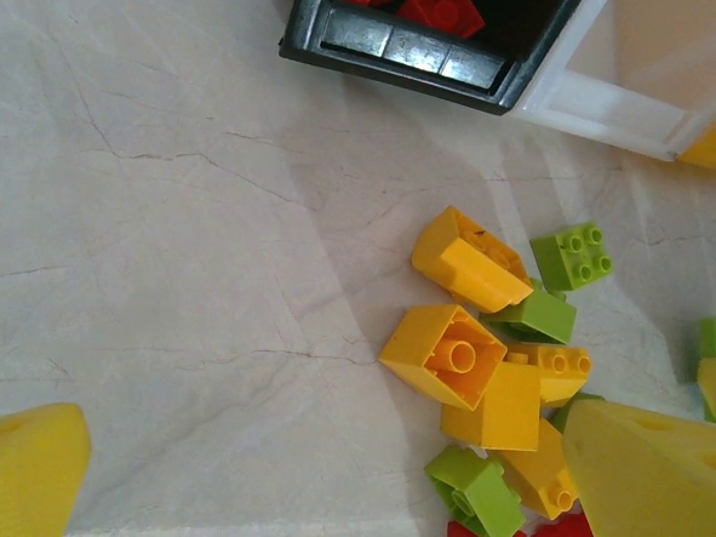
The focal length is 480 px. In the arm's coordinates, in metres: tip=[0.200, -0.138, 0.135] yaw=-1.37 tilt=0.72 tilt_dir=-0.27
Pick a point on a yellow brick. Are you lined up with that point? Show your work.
Yellow brick: at (566, 366)
Where the gripper would land, going straight down: (218, 376)
Offset right in the picture ≈ 0.158 m
Offset up in the picture ≈ 0.001 m
Picture right, in the arm's axes = (cos(yaw), sin(yaw)) = (cos(-1.37), sin(-1.37)) = (0.199, -0.980)
Picture up, in the arm's axes = (-sin(yaw), cos(yaw)) = (0.980, 0.199)
Move = offset right * picture right + offset up * picture up = 0.158 * (0.199, -0.980) + 0.001 * (0.980, 0.199) = (0.032, -0.155) m
New position = tip + move = (0.200, -0.138) + (0.032, -0.155) = (0.232, -0.293) m
Length of the move = sqrt(0.032^2 + (-0.155)^2) = 0.158 m
Lined up (within 0.02 m)? 0.158 >= 0.02, so no
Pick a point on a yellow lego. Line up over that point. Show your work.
Yellow lego: at (458, 255)
Where the gripper would land, going straight down: (218, 376)
Offset right in the picture ≈ 0.098 m
Offset up in the picture ≈ 0.051 m
Picture right, in the arm's axes = (cos(yaw), sin(yaw)) = (cos(-1.37), sin(-1.37)) = (0.199, -0.980)
Picture up, in the arm's axes = (-sin(yaw), cos(yaw)) = (0.980, 0.199)
Move = offset right * picture right + offset up * picture up = 0.098 * (0.199, -0.980) + 0.051 * (0.980, 0.199) = (0.069, -0.086) m
New position = tip + move = (0.200, -0.138) + (0.069, -0.086) = (0.269, -0.224) m
Length of the move = sqrt(0.069^2 + (-0.086)^2) = 0.110 m
Already lined up (within 0.02 m)? 0.110 >= 0.02, so no
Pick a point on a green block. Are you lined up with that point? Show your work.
Green block: at (467, 479)
Where the gripper would land, going straight down: (218, 376)
Offset right in the picture ≈ 0.103 m
Offset up in the picture ≈ -0.045 m
Picture right, in the arm's axes = (cos(yaw), sin(yaw)) = (cos(-1.37), sin(-1.37)) = (0.199, -0.980)
Picture up, in the arm's axes = (-sin(yaw), cos(yaw)) = (0.980, 0.199)
Move = offset right * picture right + offset up * picture up = 0.103 * (0.199, -0.980) + (-0.045) * (0.980, 0.199) = (-0.024, -0.110) m
New position = tip + move = (0.200, -0.138) + (-0.024, -0.110) = (0.176, -0.248) m
Length of the move = sqrt((-0.024)^2 + (-0.110)^2) = 0.113 m
Lined up (within 0.02 m)? 0.113 >= 0.02, so no
